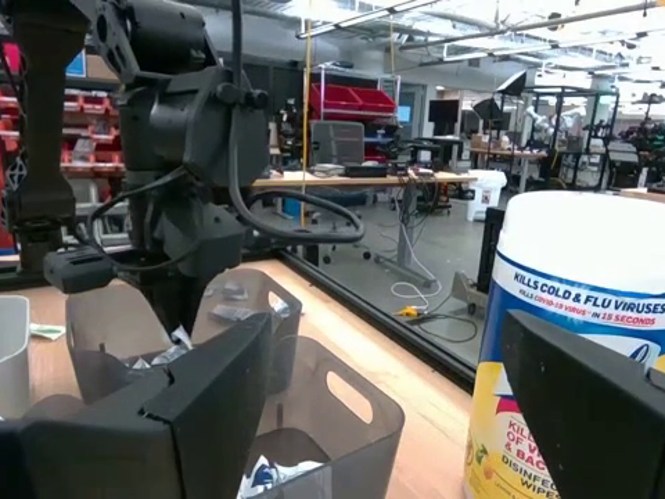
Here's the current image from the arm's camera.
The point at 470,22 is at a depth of 4.8 m.
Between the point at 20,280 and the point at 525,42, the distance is 5.6 m.
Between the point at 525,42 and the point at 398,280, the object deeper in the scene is the point at 525,42.
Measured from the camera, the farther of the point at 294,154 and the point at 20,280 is the point at 294,154.
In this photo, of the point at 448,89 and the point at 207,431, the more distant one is the point at 448,89.
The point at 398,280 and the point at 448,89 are 3.2 m apart.
